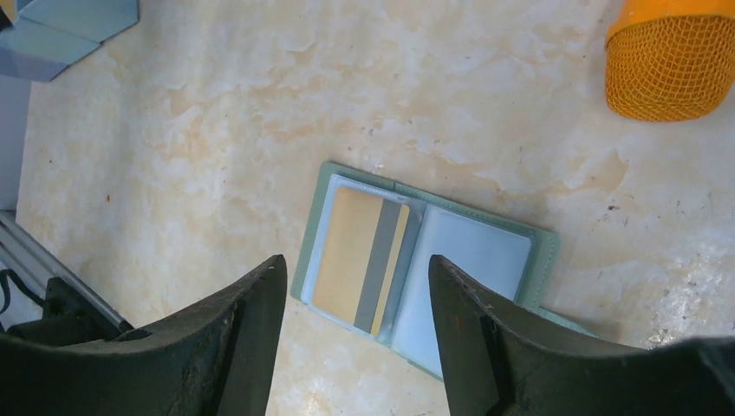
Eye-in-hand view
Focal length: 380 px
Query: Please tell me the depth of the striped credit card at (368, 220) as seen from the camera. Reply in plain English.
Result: About 0.238 m from the camera.
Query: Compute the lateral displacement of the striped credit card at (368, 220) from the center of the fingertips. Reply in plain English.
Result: Roughly 0.005 m right for the striped credit card at (368, 220).
